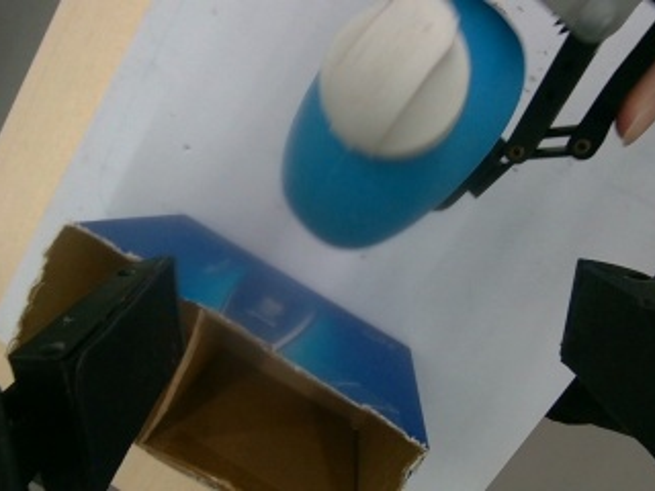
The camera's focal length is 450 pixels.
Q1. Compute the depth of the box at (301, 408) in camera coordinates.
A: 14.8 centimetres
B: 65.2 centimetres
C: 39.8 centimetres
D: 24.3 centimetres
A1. C

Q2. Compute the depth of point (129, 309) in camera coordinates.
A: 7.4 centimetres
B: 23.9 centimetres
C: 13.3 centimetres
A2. A

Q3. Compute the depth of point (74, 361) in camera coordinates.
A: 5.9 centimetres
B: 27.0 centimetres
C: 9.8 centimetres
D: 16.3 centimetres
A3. A

